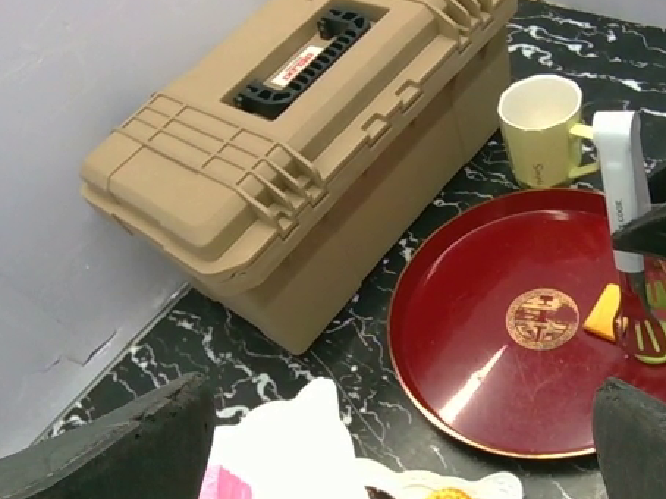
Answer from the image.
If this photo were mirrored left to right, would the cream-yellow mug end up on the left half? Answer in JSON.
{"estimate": "yes"}
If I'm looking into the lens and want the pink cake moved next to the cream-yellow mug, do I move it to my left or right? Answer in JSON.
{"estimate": "left"}
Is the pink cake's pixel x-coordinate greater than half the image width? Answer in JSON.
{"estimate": "no"}
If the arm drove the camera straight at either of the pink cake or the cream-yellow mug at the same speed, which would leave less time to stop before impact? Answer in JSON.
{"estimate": "the pink cake"}
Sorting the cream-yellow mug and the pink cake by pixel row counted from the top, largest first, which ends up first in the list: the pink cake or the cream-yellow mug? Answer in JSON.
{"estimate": "the pink cake"}
